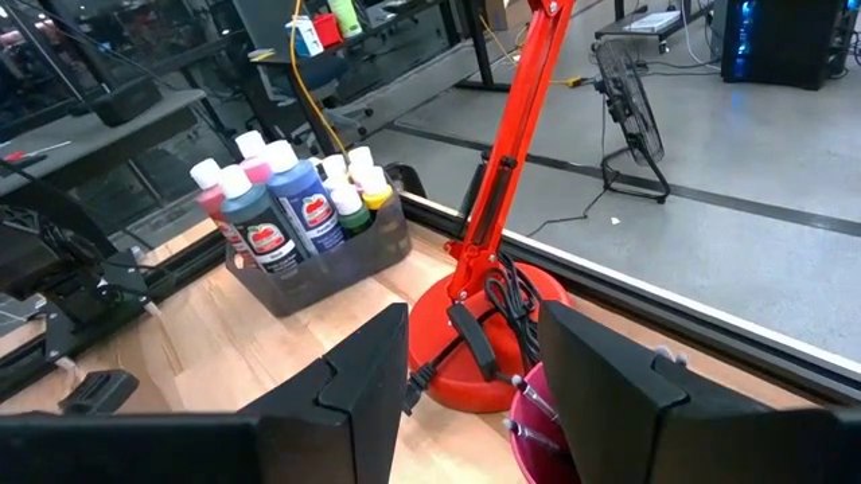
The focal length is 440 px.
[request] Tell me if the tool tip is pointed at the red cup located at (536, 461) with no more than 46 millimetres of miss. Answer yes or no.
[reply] No.
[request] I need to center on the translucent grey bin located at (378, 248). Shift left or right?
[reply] Left.
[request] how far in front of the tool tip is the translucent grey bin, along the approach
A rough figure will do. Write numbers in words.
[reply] Three hundred fifty-six millimetres.
